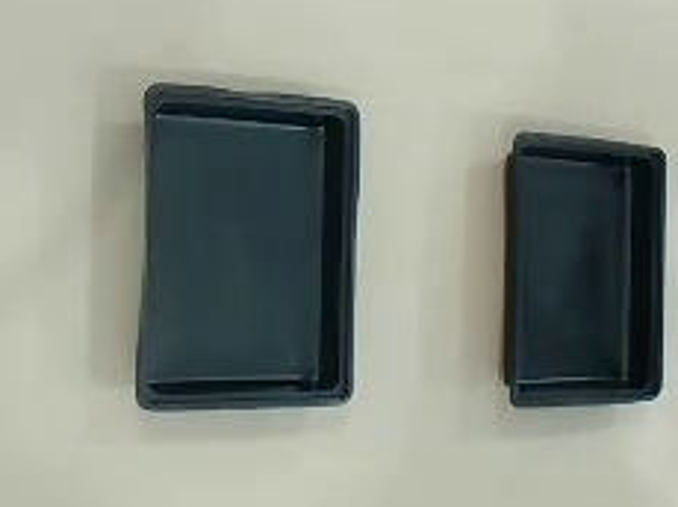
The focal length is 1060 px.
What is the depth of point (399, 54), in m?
0.69
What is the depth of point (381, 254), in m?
0.70
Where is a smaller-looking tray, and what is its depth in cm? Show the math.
Location: (582, 319)
Edges: (582, 403), (587, 141)
Apparent span = sqrt((587 - 582)^2 + (403 - 141)^2) = 262 px
Physical span: about 18.8 cm
Depth = focal length * physical span / apparent span = 1060 * 18.8 / 262 = 76.1 cm
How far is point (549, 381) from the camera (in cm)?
76.3
